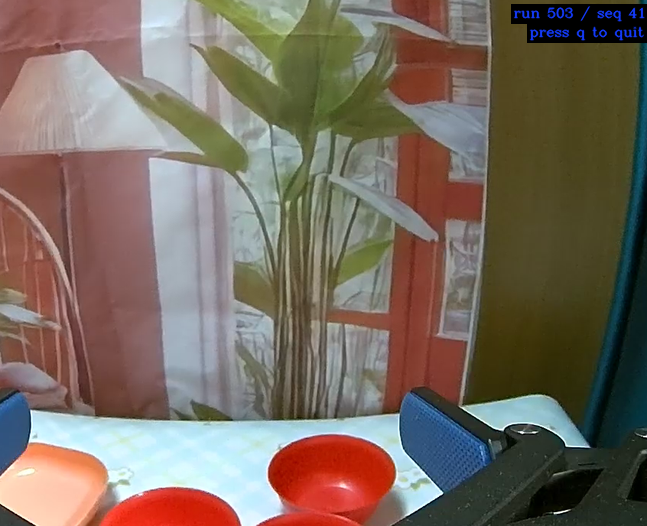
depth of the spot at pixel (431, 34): 60cm
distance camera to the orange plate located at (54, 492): 51cm
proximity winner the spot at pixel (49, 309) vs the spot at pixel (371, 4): The spot at pixel (371, 4)
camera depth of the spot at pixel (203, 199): 65cm
